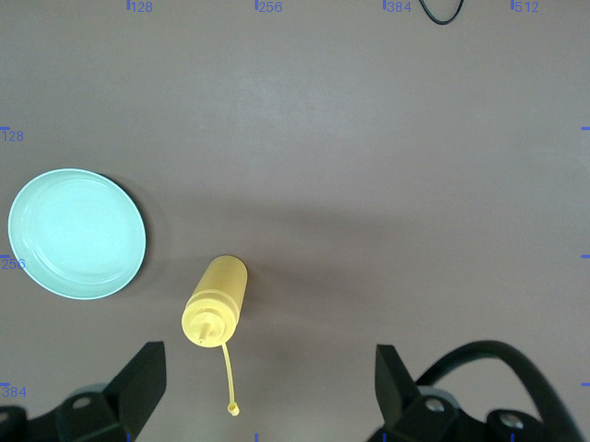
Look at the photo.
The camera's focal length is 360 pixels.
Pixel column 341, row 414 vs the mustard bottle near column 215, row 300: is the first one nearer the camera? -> no
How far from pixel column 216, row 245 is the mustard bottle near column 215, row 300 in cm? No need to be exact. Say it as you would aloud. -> sixteen centimetres
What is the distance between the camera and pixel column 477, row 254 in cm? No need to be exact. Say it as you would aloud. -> fifty-seven centimetres
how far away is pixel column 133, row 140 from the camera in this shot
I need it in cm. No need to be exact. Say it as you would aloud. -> fifty-two centimetres
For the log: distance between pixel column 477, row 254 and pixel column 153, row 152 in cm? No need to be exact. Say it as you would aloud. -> fifty-three centimetres
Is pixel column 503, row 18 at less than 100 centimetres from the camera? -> yes
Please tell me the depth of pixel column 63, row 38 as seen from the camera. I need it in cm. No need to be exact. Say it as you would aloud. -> forty-nine centimetres
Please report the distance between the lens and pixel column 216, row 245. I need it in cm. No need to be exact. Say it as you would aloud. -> fifty-five centimetres
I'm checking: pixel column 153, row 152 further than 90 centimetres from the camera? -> no
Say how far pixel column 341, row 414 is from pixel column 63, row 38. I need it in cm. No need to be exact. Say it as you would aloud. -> seventy-three centimetres
